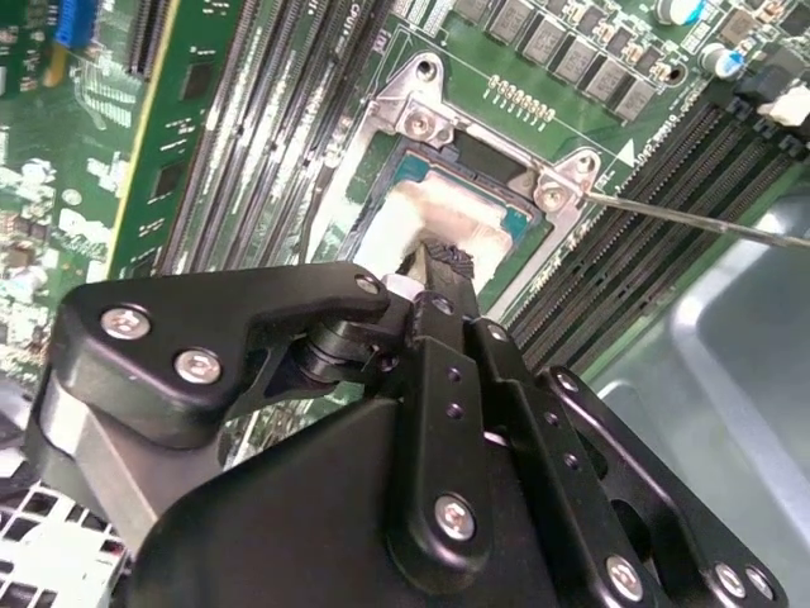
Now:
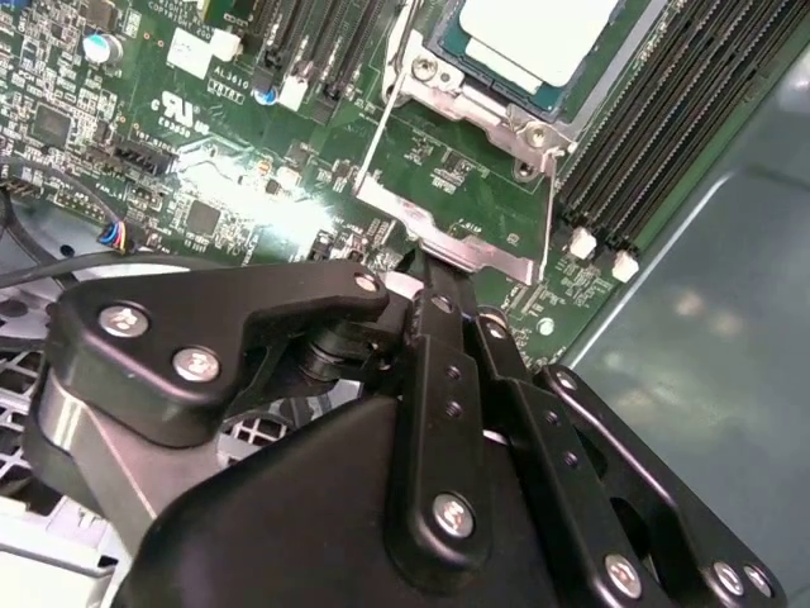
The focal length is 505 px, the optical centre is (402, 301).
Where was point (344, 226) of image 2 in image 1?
hidden
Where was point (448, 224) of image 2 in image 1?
hidden
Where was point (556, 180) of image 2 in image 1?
hidden
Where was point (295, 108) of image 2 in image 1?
hidden
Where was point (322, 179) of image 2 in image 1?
hidden
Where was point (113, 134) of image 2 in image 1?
[49, 335]
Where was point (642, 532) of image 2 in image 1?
on the gripper
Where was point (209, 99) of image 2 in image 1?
hidden
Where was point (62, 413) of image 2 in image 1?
on the gripper
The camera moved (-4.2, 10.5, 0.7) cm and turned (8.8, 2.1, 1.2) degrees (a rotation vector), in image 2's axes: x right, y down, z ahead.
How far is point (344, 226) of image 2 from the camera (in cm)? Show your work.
Match in image 1: hidden, so can't triangulate
Depth ~ 19.6 cm
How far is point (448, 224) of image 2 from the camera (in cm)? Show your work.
Match in image 1: hidden, so can't triangulate
Depth ~ 19.7 cm
